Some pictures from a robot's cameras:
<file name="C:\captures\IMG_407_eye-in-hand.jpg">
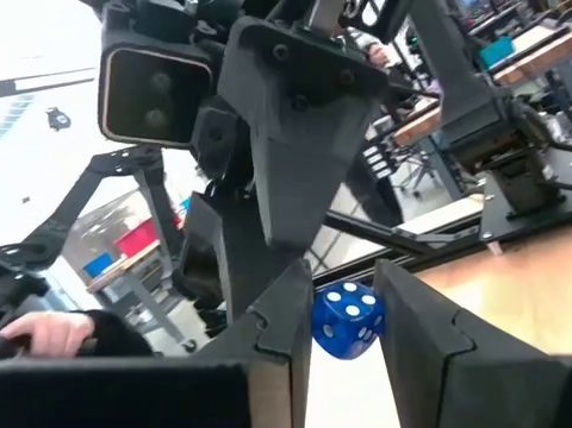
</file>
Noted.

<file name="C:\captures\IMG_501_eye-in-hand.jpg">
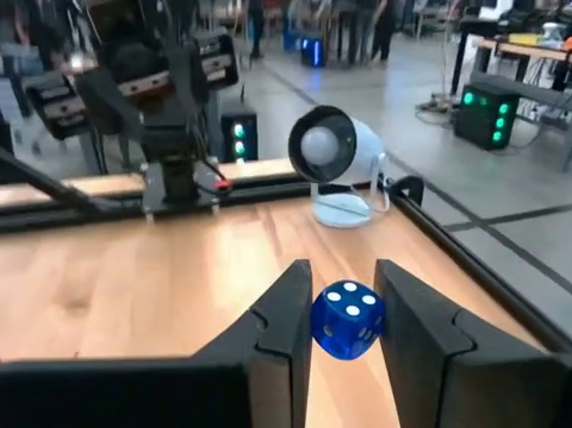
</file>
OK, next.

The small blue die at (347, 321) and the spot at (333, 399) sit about 0.31m from each other.
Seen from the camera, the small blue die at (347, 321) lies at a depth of 0.09m.
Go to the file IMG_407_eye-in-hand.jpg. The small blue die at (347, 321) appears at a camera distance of 0.09m.
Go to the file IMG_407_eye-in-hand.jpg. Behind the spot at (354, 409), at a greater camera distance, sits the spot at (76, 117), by 3.29m.
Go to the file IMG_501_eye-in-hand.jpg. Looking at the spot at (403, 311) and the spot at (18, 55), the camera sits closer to the spot at (403, 311).
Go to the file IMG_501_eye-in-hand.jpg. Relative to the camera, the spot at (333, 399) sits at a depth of 0.35m.
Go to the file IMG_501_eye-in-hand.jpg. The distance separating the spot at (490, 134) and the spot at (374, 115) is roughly 1.26m.
